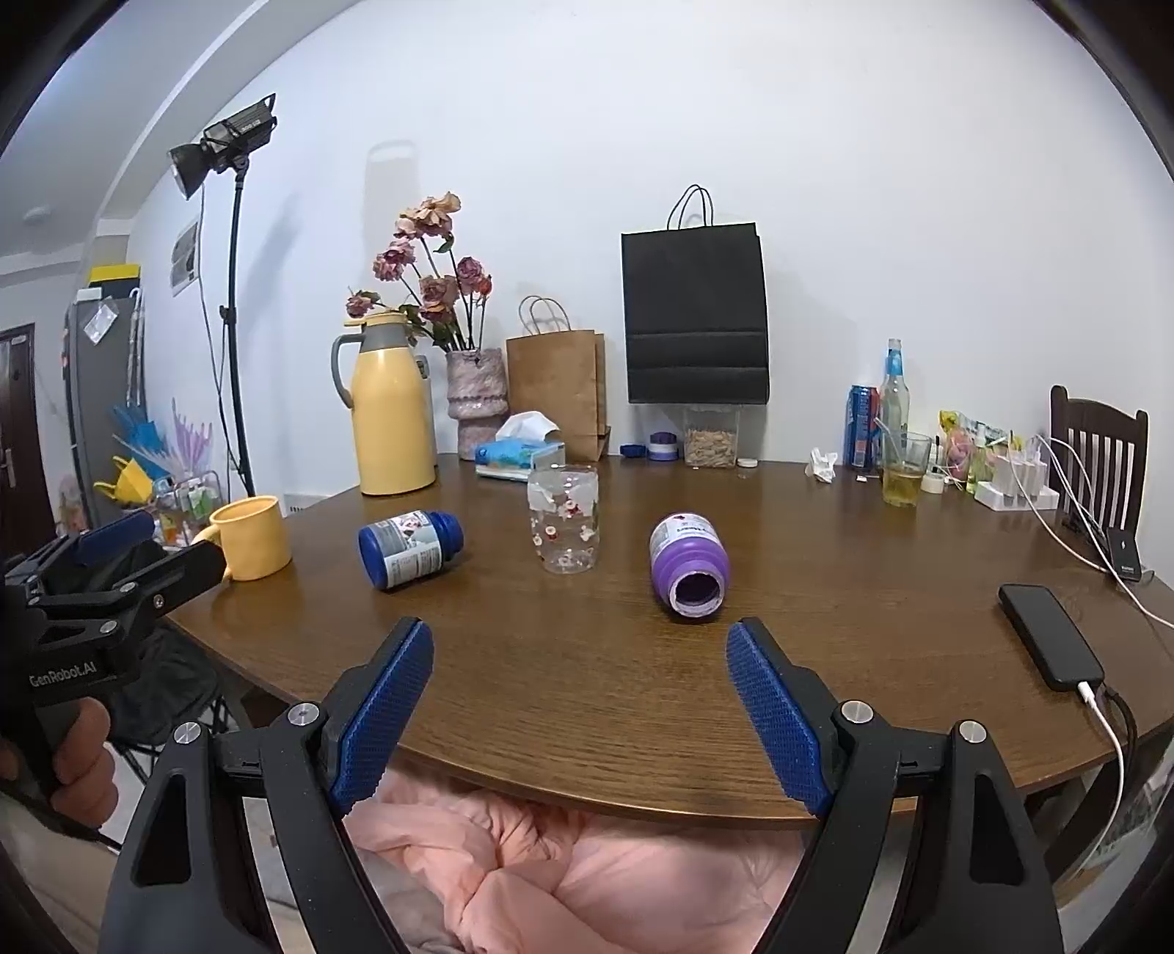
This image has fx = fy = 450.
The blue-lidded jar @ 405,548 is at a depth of 16 inches.
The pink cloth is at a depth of 9 inches.
